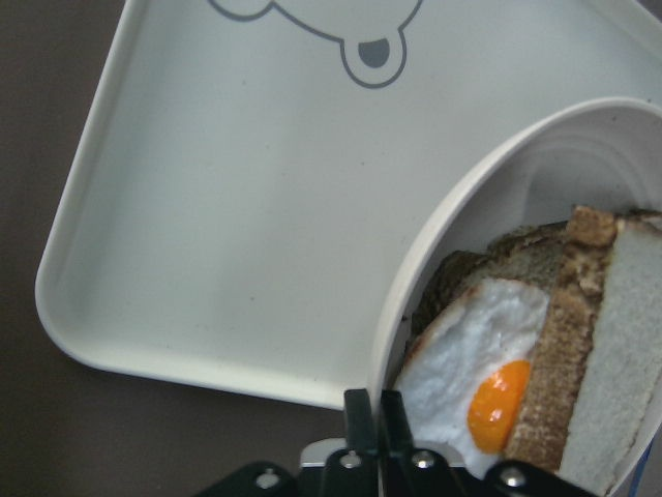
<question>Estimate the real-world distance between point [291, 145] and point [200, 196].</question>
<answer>4.9 cm</answer>
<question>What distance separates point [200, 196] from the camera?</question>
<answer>21.6 cm</answer>
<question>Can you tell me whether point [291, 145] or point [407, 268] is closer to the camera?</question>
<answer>Point [407, 268]</answer>
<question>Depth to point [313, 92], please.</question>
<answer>22.8 cm</answer>
